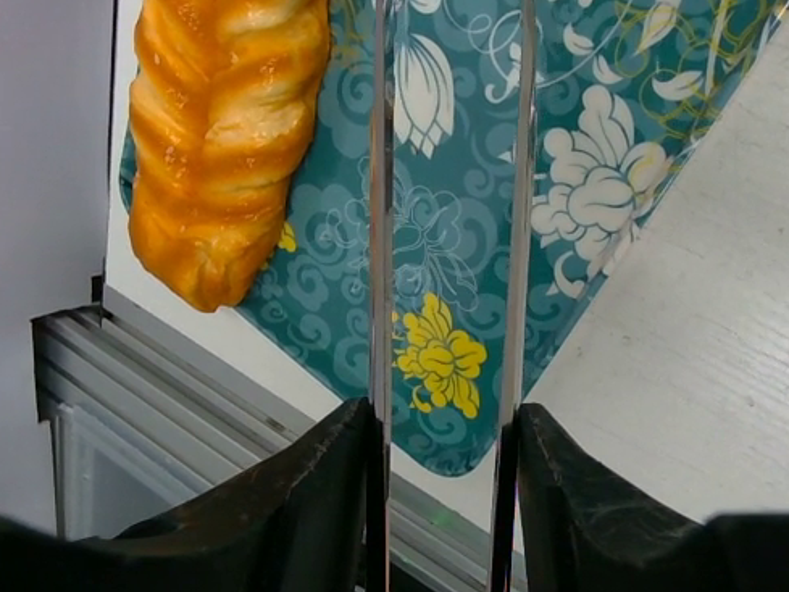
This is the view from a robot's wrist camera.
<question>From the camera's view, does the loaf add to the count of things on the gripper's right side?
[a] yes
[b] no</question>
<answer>b</answer>
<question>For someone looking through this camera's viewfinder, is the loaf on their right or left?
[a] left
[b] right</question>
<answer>a</answer>
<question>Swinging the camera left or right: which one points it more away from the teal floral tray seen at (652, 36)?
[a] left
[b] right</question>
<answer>a</answer>
